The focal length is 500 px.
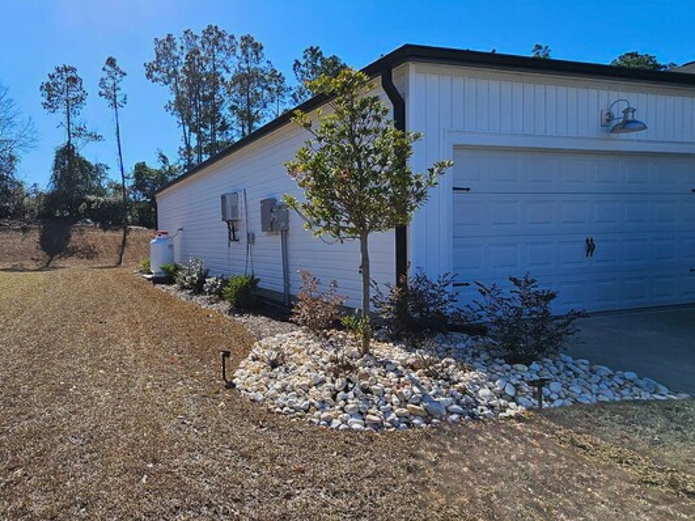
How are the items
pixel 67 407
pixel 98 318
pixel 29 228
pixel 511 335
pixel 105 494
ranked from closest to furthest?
pixel 105 494 < pixel 67 407 < pixel 511 335 < pixel 98 318 < pixel 29 228

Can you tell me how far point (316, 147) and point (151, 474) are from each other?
530cm

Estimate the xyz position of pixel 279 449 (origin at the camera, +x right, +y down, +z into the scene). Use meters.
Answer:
(-0.40, 1.10, 2.87)

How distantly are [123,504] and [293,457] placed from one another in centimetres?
90

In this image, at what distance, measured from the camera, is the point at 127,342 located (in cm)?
572

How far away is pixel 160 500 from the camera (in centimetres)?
230

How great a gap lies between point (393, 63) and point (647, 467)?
429cm

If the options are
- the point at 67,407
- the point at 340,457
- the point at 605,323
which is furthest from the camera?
the point at 605,323

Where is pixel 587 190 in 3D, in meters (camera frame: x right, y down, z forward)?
(3.11, -0.91, 6.69)

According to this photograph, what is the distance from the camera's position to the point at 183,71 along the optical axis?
3051 cm

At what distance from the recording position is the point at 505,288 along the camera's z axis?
20.4ft

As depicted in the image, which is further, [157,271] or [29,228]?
[29,228]

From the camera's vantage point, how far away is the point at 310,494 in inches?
94.1

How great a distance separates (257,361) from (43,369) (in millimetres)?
2000

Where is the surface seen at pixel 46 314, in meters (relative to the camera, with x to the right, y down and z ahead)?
(-4.78, 0.86, 7.66)

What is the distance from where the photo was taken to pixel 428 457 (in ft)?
9.25

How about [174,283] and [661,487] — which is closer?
[661,487]

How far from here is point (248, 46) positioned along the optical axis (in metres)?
31.2

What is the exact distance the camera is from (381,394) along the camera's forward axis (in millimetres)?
3592

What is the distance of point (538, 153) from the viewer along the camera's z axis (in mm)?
6373

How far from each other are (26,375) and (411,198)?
12.5 feet

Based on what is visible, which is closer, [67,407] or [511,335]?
[67,407]

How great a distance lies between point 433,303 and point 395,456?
2.32 m
